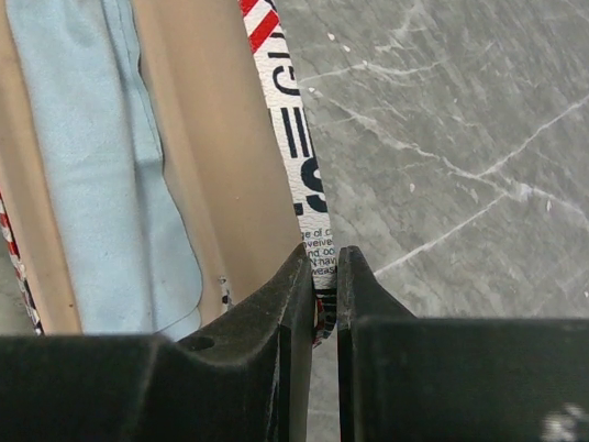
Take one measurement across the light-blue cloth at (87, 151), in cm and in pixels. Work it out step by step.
True span ≈ 3.7 cm
Endpoints: (43, 162), (157, 134)
Span in the image = √((157 − 43)² + (162 − 134)²) = 117 px
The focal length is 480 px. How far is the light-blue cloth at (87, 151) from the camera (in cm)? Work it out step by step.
Depth = focal length × true span / span in the image = 480 × 3.7 / 117 = 15.2 cm
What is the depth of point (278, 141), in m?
0.126
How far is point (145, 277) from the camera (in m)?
0.158
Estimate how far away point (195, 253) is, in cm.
17.5
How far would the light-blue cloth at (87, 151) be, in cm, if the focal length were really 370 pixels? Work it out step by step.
Depth = focal length × true span / span in the image = 370 × 3.7 / 117 = 11.7 cm
